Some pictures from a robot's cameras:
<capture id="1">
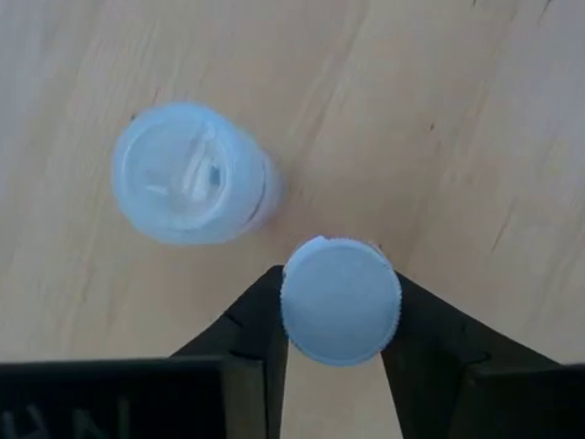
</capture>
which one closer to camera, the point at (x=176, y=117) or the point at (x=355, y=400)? Looks like the point at (x=176, y=117).
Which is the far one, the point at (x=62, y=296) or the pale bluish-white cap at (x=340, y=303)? The point at (x=62, y=296) is farther.
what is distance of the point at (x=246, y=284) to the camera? I'd estimate 0.147 metres.
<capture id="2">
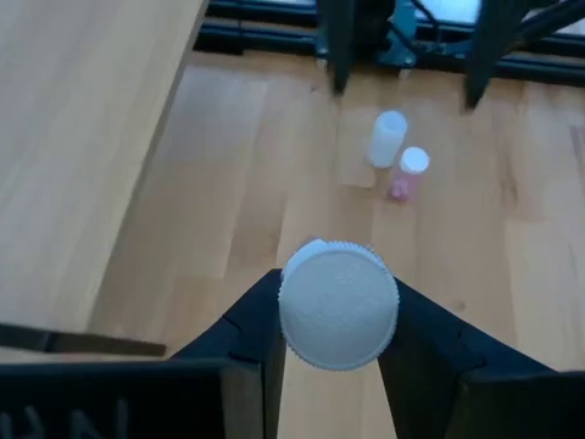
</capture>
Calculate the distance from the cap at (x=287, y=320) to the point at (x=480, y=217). Around 0.393 metres.
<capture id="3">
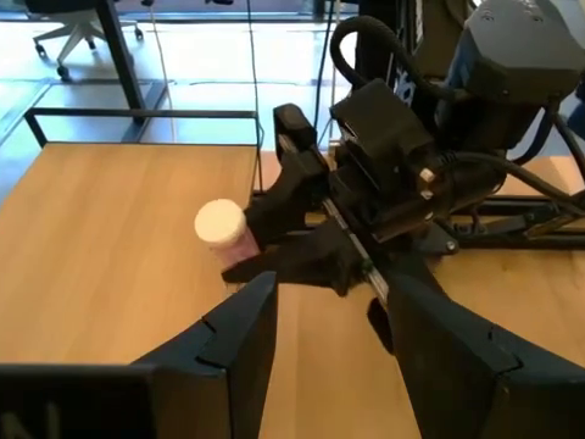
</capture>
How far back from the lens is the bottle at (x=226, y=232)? About 0.217 metres.
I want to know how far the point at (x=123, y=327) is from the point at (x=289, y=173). Close to 0.142 metres.
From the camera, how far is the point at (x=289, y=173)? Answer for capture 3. Somewhere near 0.262 metres.
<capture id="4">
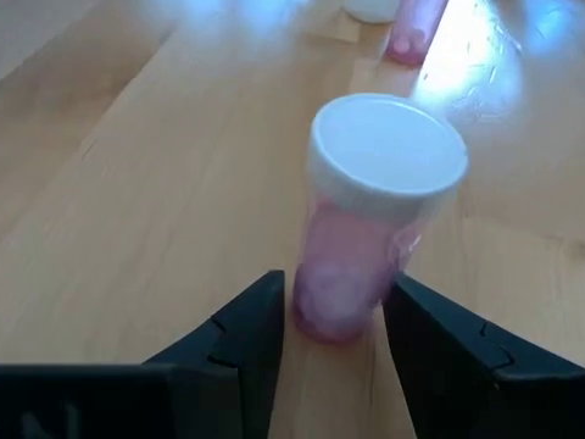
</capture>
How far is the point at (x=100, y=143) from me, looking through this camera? 0.146 metres or so.
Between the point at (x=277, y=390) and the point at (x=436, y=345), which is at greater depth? The point at (x=277, y=390) is deeper.
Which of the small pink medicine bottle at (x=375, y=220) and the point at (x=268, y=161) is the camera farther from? The point at (x=268, y=161), I'd say.
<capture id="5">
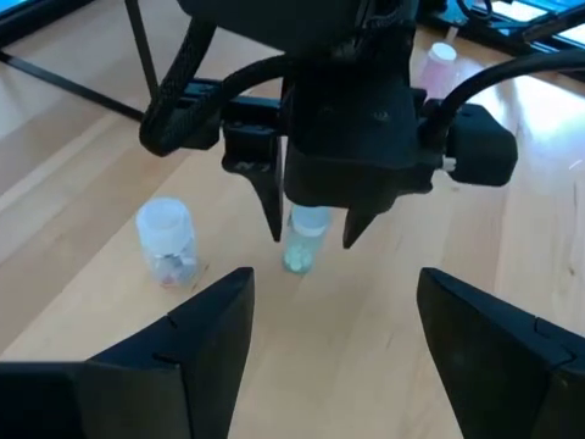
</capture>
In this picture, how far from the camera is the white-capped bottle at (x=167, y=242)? Around 0.238 metres.
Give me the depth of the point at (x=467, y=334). I'd say 0.077 metres.
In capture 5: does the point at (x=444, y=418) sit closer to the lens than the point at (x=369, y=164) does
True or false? false
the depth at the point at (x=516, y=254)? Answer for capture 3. The camera is 0.463 metres from the point at (x=516, y=254).
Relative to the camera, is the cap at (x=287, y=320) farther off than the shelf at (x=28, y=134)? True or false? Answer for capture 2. false
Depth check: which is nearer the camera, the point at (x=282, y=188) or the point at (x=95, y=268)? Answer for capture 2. The point at (x=95, y=268).
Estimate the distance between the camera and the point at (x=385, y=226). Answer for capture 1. Maybe 0.142 metres.
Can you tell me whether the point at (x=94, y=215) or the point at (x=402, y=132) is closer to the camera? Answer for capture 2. The point at (x=94, y=215) is closer to the camera.
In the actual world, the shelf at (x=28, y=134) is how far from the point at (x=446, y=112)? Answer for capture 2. Looks like 0.432 metres.
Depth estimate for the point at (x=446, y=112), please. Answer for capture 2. That's 0.480 metres.
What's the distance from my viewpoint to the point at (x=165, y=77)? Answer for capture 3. Around 2.370 metres.
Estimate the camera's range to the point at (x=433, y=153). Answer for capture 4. 0.070 metres, roughly.
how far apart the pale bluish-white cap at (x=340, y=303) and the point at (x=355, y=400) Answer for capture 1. They're about 0.079 metres apart.
